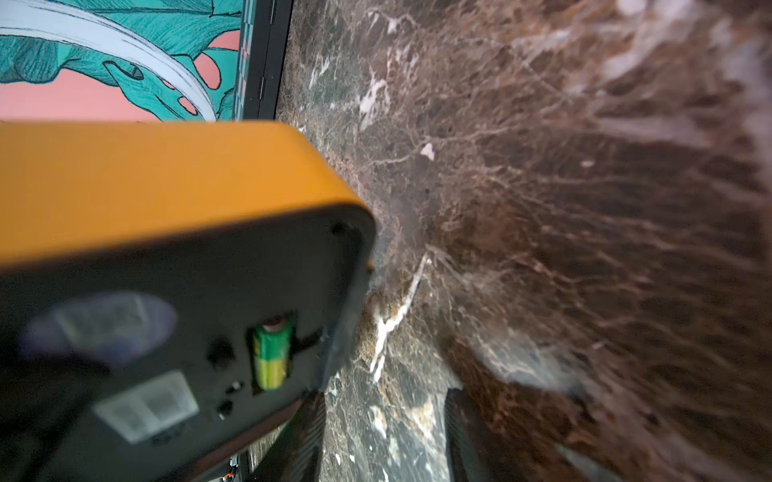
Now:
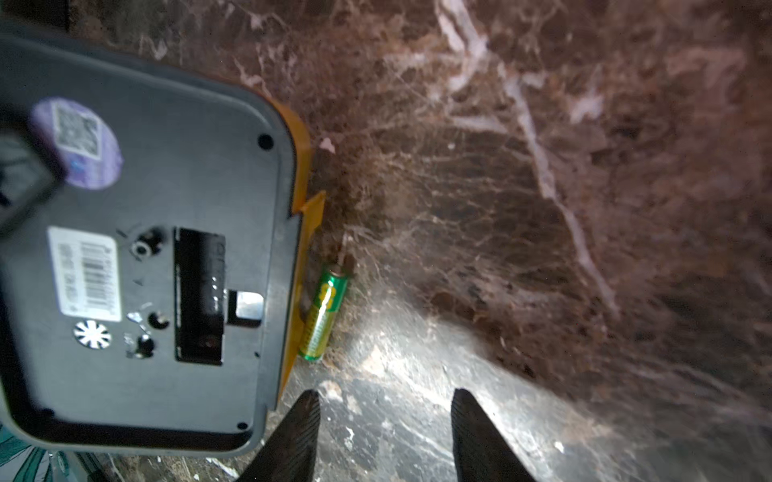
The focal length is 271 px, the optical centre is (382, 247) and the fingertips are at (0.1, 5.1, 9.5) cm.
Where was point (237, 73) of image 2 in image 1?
[368, 79]
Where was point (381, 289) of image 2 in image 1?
[449, 335]
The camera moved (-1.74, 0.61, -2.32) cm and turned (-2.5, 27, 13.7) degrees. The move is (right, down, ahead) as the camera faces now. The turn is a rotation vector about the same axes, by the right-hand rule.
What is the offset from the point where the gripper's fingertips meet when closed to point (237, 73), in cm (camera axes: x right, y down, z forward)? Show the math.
Same point in image 1: (368, 79)
Lens distortion: small
With the camera's turn undone = (368, 79) rotated by (2.5, -27, -13.7) degrees = (169, 54)
Shift in x = 169 − 237 = -68 px
Pixels from centre = 169 − 382 = -213 px
Depth = (focal length × move right − pixels from centre × move ahead) / shift = (271 × (-1.74) − (-213) × (-2.32)) / (-68) = (-471.54 − 494.16) / (-68) = -965.7 / (-68) = 14.2 cm
Right of the camera ≈ -7.7 cm
Down from the camera ≈ -8.6 cm
From the fingertips = (right, down, depth) − fingertips = (-7.7, -8.6, 14.2) − (0.1, 5.1, 9.5) = (-7.8, -13.7, 4.7) cm
Is that point where the fingertips would close? no
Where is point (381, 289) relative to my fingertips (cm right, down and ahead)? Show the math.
Same point in image 1: (449, 335)
Lens distortion: small
With the camera's turn undone = (449, 335) rotated by (2.5, -27, -13.7) degrees = (337, 318)
Shift in x = 337 − 381 = -44 px
Pixels from centre = 337 − 382 = -45 px
Depth = (focal length × move right − pixels from centre × move ahead) / shift = (271 × (-1.74) − (-45) × (-2.32)) / (-44) = (-471.54 − 104.4) / (-44) = -575.94 / (-44) = 13.1 cm
Right of the camera = (x − centre x) × depth / focal length = (381 − 382) × 13.1 / 271 = 0.0 cm
Down from the camera = (y − centre y) × depth / focal length = (289 − 247) × 13.1 / 271 = 2.0 cm
From the fingertips = (right, down, depth) − fingertips = (0.0, 2.0, 13.1) − (0.1, 5.1, 9.5) = (-0.1, -3.1, 3.6) cm
Is that point where the fingertips would close? no
